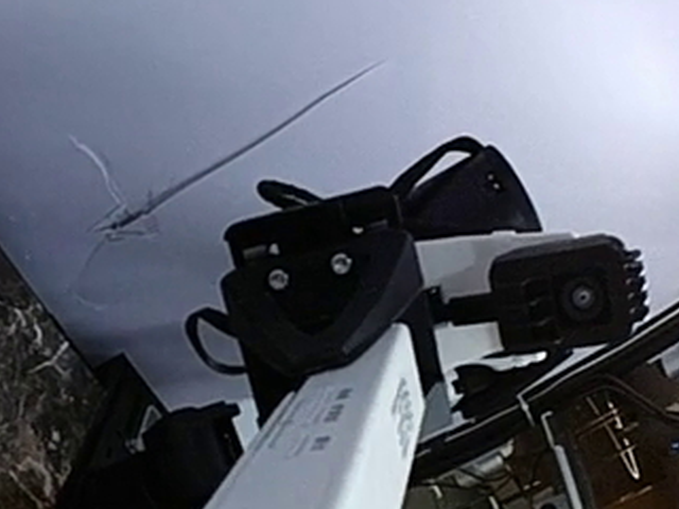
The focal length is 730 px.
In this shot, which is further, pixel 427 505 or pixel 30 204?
pixel 427 505

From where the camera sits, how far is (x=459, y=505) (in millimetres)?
3956

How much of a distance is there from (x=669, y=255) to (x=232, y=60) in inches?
20.49

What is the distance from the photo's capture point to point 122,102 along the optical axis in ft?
2.237

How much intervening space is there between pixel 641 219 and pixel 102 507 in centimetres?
61.0

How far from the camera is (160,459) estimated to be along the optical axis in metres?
0.540

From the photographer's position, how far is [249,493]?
0.381 ft

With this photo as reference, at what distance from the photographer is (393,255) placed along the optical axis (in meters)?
0.226

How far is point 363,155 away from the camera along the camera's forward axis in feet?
2.347

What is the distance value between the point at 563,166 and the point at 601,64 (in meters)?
0.111

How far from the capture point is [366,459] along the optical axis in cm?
12.9

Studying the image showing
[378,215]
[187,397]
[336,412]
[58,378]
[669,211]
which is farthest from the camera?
[187,397]

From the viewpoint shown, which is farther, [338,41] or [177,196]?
[177,196]

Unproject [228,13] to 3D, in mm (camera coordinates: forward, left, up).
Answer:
(659, 101, 228)

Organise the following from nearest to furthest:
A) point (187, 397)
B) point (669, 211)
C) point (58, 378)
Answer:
1. point (58, 378)
2. point (669, 211)
3. point (187, 397)

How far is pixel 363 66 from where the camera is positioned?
0.684 m

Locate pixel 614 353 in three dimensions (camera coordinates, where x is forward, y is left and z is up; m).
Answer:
(0.796, -0.317, -0.112)

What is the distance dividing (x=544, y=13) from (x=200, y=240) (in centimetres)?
41.6

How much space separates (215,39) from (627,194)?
1.494ft

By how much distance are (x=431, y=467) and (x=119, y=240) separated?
1.413 feet

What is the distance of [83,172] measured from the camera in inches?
27.71

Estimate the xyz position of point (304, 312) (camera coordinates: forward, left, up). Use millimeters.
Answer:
(232, 11, -18)
